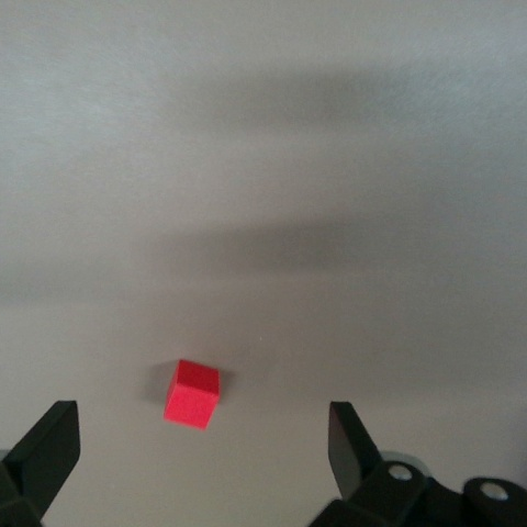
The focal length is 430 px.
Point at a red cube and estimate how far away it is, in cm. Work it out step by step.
Location: (192, 394)
Edges: (185, 424), (202, 365)
Size in the image = √((202 - 185)² + (424 - 365)²) = 61 px
Physical size ≈ 4.6 cm
Distance from the camera = focal length · physical size / size in the image = 430 · 4.6 / 61 = 32.4 cm
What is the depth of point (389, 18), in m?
0.257
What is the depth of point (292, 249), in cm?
31.0
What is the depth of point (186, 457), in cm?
37.9
